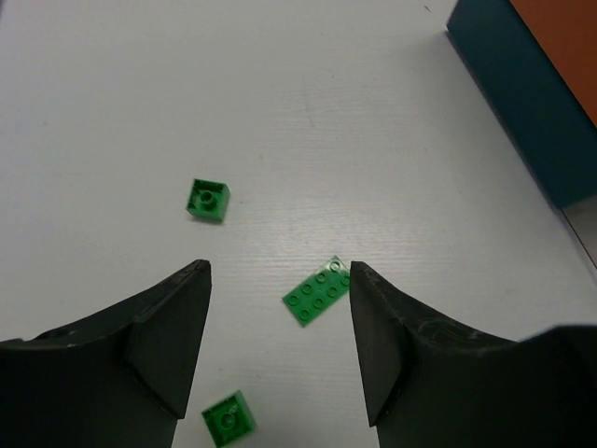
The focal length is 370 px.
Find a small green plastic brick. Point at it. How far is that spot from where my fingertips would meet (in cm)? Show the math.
Where the fingertips would meet: pixel (278, 268), depth ≈ 14.9 cm
Small green plastic brick: pixel (310, 299), depth ≈ 32.8 cm
Forward = object depth - fingertip depth = 32.8 - 14.9 = 17.9 cm
Right of the fingertips ≈ 2.2 cm
Down from the fingertips ≈ 4.7 cm
Total distance = √(forward² + right² + down²) = √(17.9² + 2.2² + 4.7²) = 18.6 cm
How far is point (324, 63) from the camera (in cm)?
40.1
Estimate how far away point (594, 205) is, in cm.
34.8
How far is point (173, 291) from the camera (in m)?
0.105
